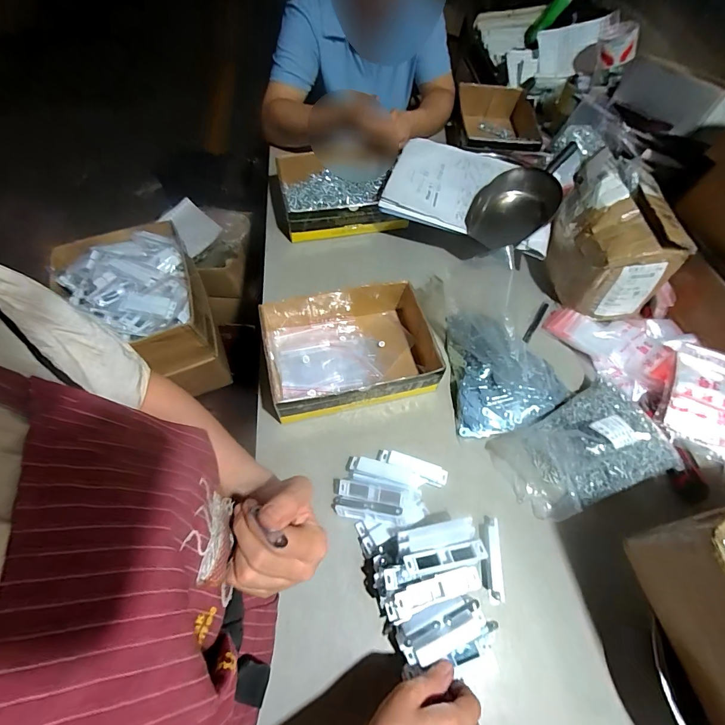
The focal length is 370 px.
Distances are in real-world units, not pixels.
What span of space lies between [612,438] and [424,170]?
56.7 centimetres

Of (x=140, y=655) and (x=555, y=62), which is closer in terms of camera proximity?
(x=140, y=655)

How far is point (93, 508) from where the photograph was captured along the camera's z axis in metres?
0.203

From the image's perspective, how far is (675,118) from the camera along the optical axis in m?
0.716

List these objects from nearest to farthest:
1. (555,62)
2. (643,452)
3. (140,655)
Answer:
(140,655)
(643,452)
(555,62)

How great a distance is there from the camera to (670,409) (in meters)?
0.560

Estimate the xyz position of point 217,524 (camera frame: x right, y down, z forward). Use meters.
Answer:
(-0.114, 0.127, 0.294)

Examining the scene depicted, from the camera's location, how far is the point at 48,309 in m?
0.265

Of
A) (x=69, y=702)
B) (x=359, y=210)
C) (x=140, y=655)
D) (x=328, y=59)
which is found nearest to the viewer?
(x=69, y=702)

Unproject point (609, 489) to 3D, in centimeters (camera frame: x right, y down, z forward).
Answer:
(33.3, 17.1, 50.5)

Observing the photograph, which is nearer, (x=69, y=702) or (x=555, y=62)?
(x=69, y=702)

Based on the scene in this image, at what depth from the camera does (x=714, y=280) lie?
59.0 cm

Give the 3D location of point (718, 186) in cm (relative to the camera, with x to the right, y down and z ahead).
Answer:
(54.0, -26.7, 56.7)

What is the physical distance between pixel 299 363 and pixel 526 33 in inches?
54.91

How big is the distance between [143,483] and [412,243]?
2.180 feet

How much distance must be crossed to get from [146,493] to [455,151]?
31.65 inches

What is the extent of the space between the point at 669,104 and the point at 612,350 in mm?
520

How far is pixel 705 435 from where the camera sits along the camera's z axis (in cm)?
53.8

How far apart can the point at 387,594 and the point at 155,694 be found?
0.923ft

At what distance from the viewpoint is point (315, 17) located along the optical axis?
799mm

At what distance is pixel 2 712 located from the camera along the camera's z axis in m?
0.151

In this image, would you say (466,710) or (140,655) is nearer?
(140,655)

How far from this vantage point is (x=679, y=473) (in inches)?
21.20
